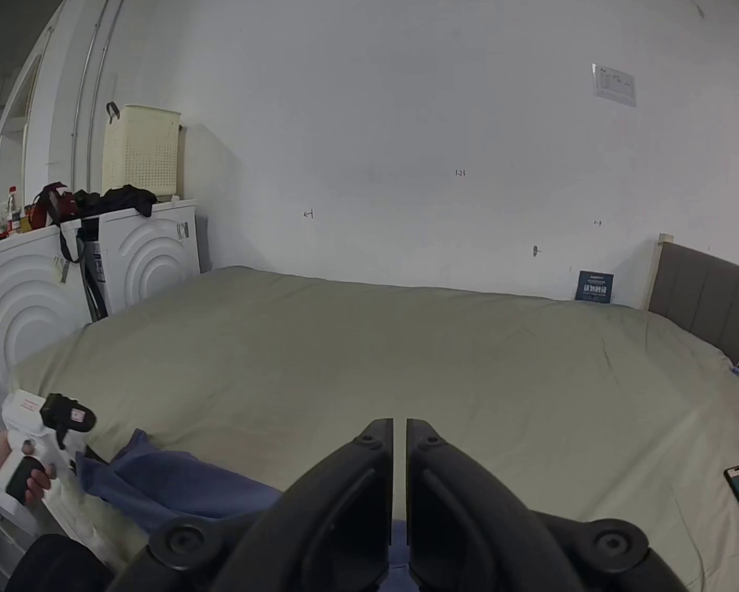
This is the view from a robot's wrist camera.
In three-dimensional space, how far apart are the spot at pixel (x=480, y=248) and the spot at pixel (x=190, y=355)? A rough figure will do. 1054 millimeters
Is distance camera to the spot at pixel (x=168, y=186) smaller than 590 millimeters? Nope
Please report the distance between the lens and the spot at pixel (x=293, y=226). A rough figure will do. 1299 millimeters
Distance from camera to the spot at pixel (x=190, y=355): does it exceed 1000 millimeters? Nope
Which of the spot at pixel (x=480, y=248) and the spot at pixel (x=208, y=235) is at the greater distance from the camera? The spot at pixel (x=208, y=235)
